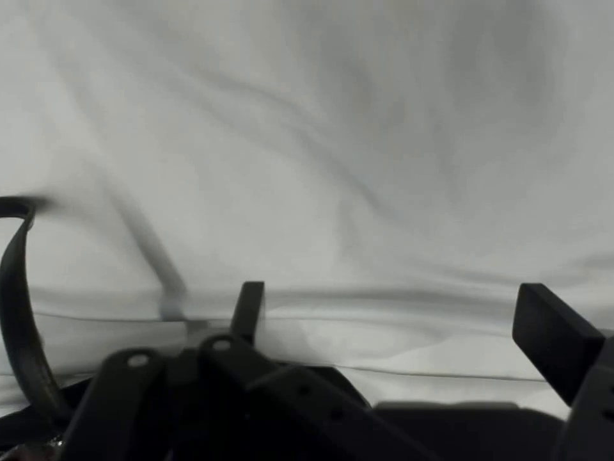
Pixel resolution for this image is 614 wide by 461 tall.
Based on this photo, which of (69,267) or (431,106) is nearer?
(431,106)

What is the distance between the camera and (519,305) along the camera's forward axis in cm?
16.0

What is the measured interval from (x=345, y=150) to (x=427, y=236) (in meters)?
0.080

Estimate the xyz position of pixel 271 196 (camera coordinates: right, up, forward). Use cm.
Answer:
(-2.4, 2.2, 31.0)

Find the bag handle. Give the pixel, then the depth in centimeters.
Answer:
(13,295), 22.5 centimeters

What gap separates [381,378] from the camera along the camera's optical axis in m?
0.352

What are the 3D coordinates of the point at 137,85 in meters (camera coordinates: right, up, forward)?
(-0.105, 0.089, 0.289)

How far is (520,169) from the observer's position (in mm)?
291

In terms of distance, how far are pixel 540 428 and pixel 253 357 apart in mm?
62

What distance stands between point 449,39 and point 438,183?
0.084 m

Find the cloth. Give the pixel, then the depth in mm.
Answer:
(275,210), 314 mm

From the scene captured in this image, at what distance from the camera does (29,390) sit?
212 mm

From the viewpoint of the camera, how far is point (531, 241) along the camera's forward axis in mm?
308

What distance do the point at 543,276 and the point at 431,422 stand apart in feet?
0.863

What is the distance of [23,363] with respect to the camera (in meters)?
0.213

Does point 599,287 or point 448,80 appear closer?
point 448,80

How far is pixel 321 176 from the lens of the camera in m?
0.302

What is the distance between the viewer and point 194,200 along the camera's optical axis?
0.315 m

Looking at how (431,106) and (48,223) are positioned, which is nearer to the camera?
(431,106)
